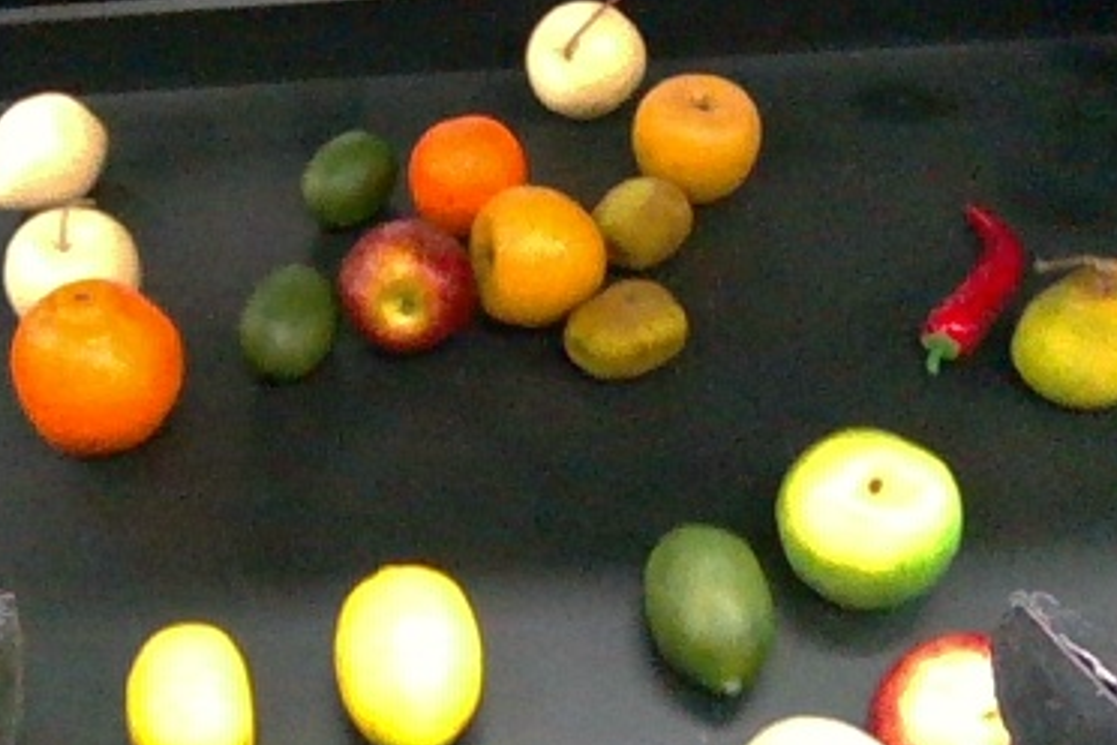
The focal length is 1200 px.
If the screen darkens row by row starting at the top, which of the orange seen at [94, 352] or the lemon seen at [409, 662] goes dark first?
the orange

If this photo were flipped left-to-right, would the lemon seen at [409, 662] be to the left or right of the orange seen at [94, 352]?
left

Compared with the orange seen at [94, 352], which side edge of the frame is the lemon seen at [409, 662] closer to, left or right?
right

